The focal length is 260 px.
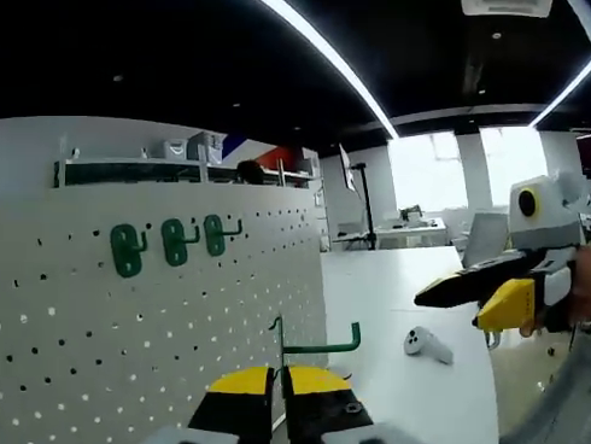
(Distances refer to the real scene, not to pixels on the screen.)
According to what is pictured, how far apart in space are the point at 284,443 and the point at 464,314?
2.005 ft

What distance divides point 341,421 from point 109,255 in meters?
0.198

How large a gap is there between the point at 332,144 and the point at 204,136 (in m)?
3.421

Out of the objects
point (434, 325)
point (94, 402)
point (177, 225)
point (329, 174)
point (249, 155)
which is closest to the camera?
point (94, 402)

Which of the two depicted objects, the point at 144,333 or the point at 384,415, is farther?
the point at 384,415

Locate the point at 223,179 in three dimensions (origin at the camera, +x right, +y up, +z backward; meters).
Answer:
(-0.953, 0.587, -3.307)

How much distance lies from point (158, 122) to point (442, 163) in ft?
17.844

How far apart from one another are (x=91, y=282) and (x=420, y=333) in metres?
0.581

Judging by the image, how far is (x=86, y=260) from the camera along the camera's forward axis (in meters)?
0.145

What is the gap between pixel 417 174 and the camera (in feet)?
16.878

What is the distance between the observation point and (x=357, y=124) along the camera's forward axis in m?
4.913

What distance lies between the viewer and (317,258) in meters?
0.467

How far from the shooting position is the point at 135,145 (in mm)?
2452

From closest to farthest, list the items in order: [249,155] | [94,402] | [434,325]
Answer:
[94,402], [434,325], [249,155]

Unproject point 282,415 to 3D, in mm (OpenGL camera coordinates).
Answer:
(-15, -314, -329)

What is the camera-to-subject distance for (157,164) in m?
2.298

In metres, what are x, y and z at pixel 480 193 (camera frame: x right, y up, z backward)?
(4.128, 0.735, -4.567)

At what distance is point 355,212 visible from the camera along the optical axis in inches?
206.68

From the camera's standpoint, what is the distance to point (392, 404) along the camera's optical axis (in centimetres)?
32.7

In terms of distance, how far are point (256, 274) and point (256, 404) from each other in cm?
25.5

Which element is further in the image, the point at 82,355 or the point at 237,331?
the point at 237,331

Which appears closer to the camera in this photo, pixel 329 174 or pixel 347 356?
pixel 347 356

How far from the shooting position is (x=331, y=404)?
64 mm
